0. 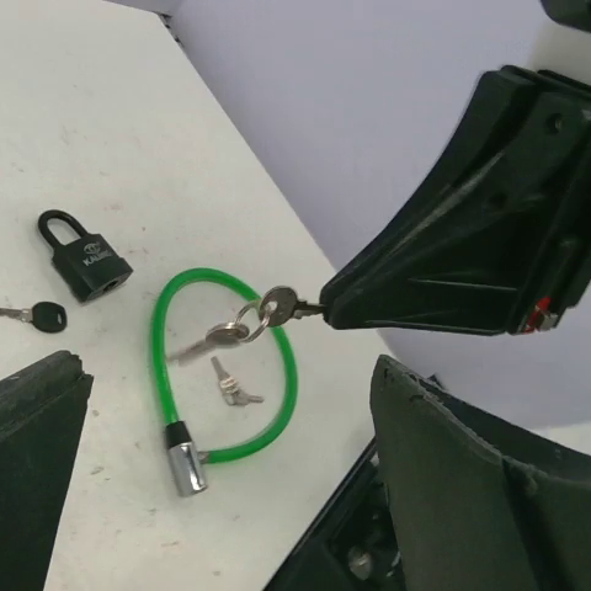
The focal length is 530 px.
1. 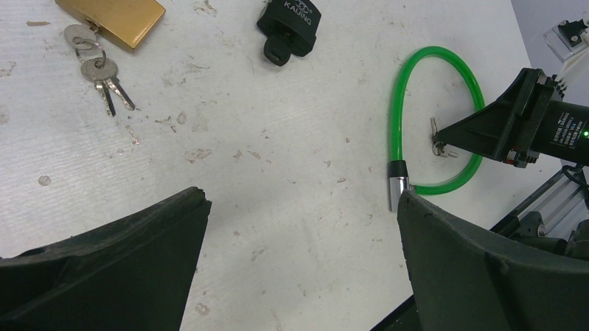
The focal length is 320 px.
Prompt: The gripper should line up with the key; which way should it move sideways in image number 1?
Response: Left.

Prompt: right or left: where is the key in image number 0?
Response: Left.

